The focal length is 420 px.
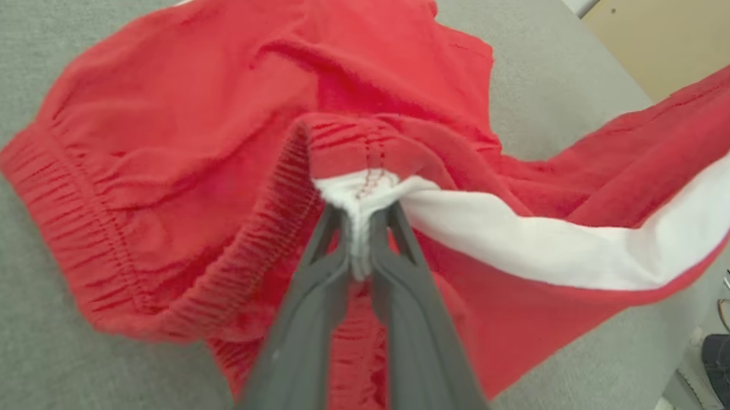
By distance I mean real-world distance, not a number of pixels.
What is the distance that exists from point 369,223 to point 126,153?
0.114 m

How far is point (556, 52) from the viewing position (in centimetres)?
43.9

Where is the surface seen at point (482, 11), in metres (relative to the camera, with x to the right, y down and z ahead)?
(0.118, -0.195, 0.400)

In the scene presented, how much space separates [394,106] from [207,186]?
0.381 feet

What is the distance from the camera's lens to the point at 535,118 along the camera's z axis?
33.4 centimetres

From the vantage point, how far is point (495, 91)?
322 millimetres

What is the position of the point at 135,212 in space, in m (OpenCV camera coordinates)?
(-0.083, 0.003, 0.149)

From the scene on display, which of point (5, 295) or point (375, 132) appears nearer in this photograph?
point (375, 132)

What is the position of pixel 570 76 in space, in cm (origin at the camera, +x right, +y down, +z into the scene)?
(21.3, -13.3, 42.0)

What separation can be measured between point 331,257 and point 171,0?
20.2cm

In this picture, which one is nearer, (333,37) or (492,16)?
(333,37)

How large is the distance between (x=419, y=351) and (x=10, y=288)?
13.3cm

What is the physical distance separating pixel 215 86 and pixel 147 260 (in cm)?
8.5

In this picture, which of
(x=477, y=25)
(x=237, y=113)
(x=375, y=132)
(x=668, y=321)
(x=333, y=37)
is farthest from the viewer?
(x=477, y=25)

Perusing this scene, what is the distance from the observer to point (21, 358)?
12.1cm

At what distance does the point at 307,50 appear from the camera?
0.212 meters

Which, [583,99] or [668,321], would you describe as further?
[583,99]

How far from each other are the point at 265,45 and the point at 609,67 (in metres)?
0.464

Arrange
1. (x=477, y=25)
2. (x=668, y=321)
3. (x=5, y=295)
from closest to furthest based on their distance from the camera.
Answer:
(x=5, y=295) < (x=668, y=321) < (x=477, y=25)

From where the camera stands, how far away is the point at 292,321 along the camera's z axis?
0.222ft

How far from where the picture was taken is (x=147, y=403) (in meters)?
0.133

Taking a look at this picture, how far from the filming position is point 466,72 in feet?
0.961

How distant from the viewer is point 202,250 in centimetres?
15.5
